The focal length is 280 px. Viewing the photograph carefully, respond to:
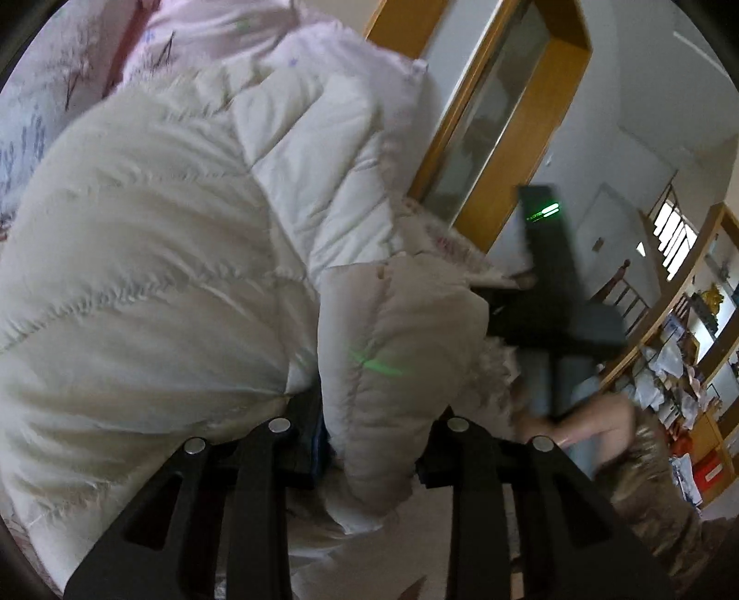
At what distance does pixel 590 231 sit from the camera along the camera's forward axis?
87.28 inches

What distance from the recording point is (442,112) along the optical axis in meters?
0.64

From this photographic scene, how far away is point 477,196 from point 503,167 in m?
0.25

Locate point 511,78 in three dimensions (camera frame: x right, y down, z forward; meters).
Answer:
(0.775, -1.199, 1.025)

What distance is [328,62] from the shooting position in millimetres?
292

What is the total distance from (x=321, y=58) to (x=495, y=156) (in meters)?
1.45

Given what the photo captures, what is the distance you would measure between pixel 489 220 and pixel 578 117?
38.85 inches

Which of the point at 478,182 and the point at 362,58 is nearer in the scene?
the point at 362,58

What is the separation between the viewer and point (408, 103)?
419mm

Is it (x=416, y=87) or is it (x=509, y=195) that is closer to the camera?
(x=416, y=87)

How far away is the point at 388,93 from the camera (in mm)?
374

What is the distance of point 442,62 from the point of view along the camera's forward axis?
51.4 cm

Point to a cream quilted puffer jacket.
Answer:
[153, 258]

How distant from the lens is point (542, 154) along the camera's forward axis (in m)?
1.20

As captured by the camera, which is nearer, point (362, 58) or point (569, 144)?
point (362, 58)

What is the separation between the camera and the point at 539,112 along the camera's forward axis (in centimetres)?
109.6

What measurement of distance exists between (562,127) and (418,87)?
53.24 inches

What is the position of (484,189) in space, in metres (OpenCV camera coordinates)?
(0.701, -0.667, 1.502)
